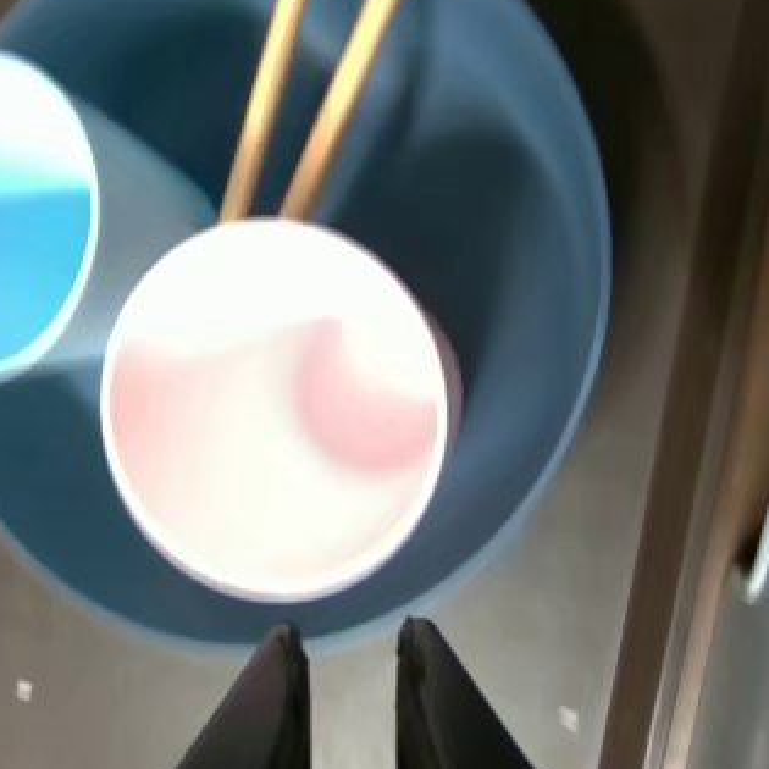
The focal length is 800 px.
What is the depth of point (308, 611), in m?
0.21
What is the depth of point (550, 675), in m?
0.23
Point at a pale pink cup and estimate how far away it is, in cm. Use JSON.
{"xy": [279, 364], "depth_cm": 22.1}
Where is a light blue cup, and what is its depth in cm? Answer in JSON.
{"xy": [18, 208], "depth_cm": 22.0}
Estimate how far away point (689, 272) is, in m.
0.21
